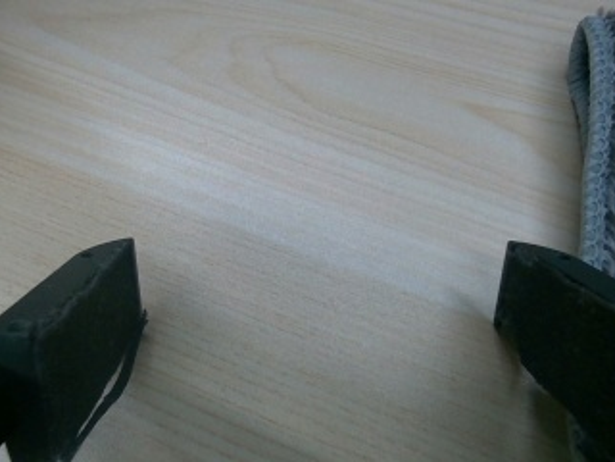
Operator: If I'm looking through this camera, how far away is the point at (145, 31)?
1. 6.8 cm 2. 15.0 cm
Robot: 2. 15.0 cm
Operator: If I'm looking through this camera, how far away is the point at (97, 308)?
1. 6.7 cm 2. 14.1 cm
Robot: 1. 6.7 cm
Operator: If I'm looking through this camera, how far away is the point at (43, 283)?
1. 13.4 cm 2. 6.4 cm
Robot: 2. 6.4 cm
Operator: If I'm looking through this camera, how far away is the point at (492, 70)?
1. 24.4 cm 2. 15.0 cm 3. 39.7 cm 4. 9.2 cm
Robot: 2. 15.0 cm
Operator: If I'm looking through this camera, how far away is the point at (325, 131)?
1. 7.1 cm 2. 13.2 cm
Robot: 2. 13.2 cm
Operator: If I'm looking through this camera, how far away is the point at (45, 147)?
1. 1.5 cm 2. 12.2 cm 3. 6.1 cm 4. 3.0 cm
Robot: 2. 12.2 cm
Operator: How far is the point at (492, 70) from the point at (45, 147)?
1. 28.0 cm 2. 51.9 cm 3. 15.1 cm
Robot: 3. 15.1 cm
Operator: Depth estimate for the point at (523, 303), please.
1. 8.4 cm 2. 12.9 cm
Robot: 1. 8.4 cm
